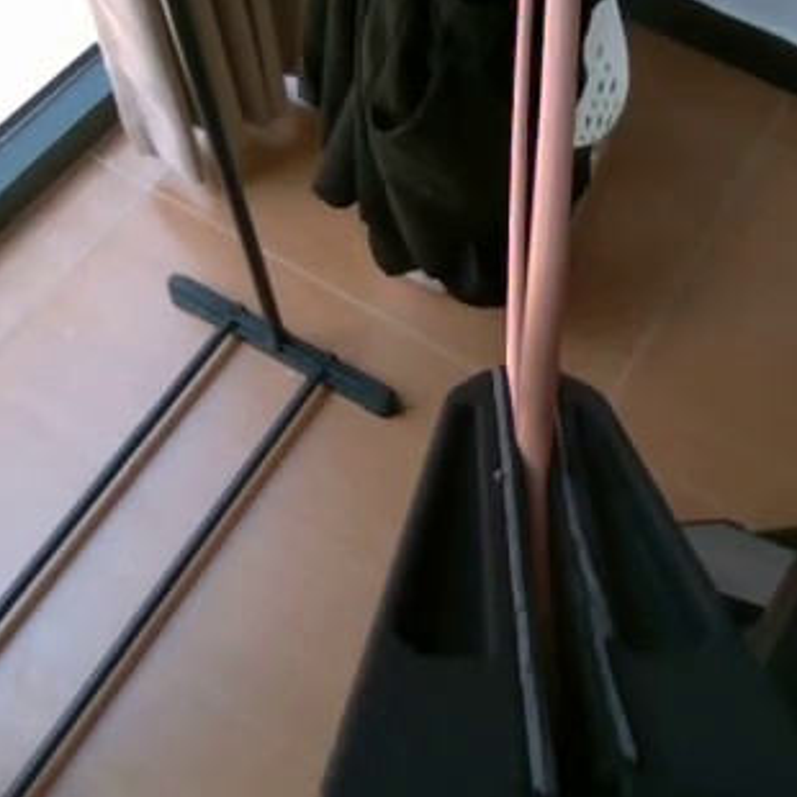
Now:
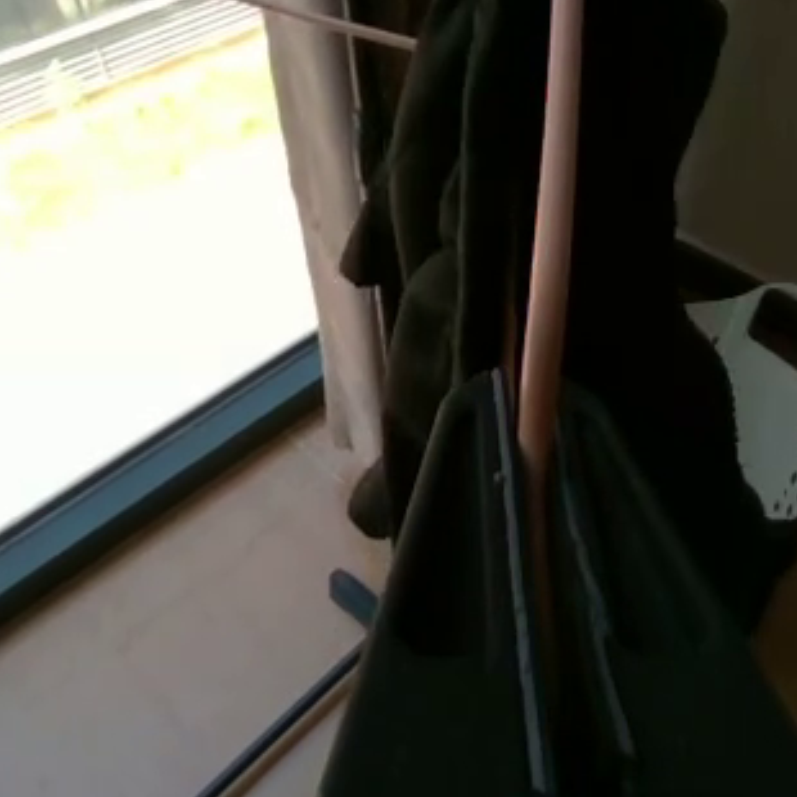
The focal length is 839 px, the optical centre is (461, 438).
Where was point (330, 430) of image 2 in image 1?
[131, 137]
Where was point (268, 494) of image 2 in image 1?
[85, 217]
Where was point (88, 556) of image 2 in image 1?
out of view
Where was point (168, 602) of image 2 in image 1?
[9, 335]
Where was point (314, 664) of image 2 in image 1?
[171, 365]
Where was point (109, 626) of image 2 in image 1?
out of view
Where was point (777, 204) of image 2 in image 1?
out of view
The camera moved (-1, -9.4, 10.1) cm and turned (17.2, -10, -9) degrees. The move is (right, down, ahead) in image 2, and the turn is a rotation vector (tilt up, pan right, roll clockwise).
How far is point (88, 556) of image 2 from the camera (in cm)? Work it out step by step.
Same point in image 1: out of view, so can't triangulate
Estimated depth ≈ 127.2 cm
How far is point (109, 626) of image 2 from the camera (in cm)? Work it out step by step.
Same point in image 1: out of view, so can't triangulate
Estimated depth ≈ 120.5 cm
